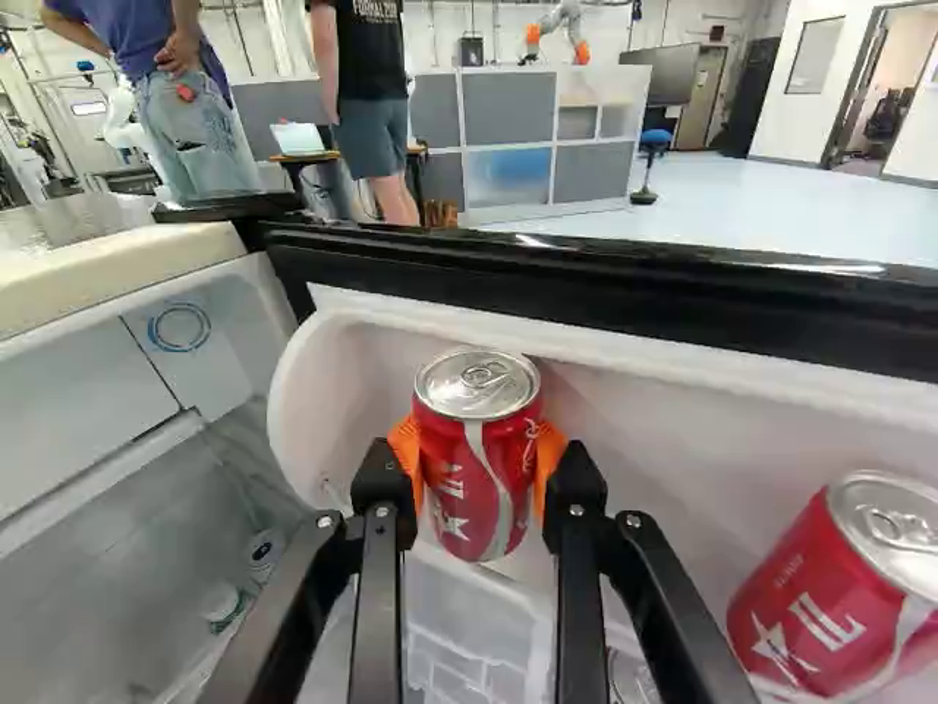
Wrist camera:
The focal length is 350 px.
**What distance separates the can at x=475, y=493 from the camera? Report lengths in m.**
Roughly 0.142 m

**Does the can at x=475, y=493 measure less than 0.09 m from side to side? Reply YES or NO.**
YES

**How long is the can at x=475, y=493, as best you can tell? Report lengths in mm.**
Roughly 101 mm

